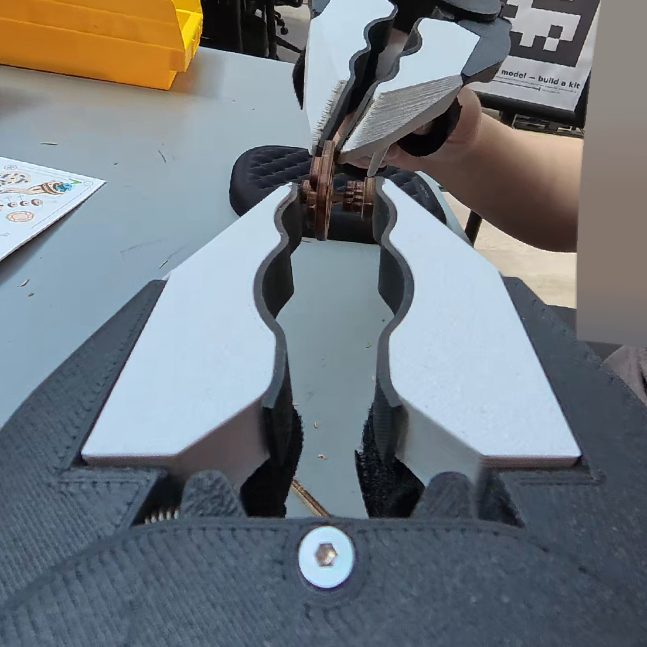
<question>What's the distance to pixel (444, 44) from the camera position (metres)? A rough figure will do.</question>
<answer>0.17 metres.</answer>
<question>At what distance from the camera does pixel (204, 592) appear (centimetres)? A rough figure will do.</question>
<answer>5 centimetres.</answer>
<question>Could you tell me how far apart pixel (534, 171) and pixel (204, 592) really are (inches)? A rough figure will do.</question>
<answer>13 inches.</answer>
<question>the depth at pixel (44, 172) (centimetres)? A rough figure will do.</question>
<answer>35 centimetres.</answer>
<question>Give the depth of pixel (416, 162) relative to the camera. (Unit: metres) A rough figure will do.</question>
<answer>0.28 metres.</answer>
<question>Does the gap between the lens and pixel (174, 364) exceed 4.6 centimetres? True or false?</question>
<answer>True.</answer>
